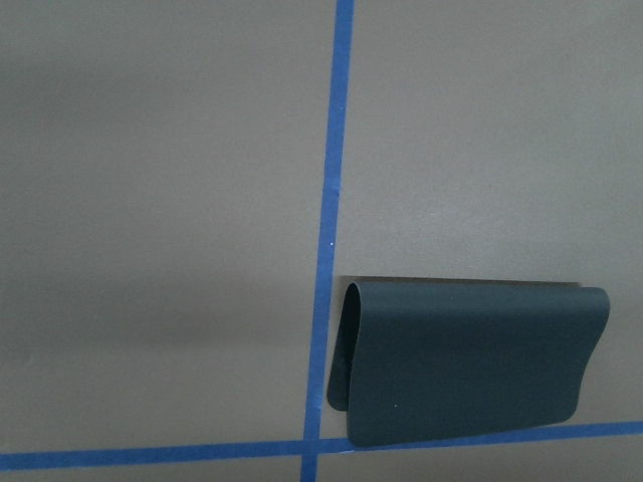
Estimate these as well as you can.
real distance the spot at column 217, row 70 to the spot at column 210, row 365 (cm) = 17
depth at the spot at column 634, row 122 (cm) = 31
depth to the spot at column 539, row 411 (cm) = 32
